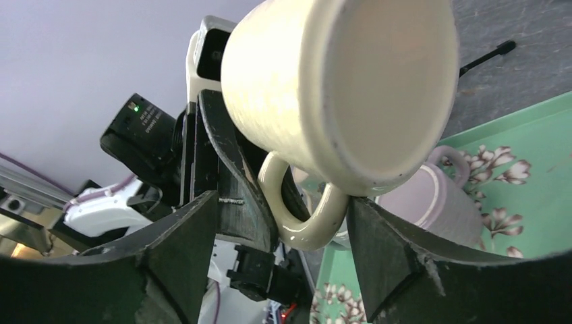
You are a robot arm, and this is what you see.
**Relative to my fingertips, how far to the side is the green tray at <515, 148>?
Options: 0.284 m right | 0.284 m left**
0.284 m right

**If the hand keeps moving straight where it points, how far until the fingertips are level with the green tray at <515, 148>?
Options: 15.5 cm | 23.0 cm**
15.5 cm

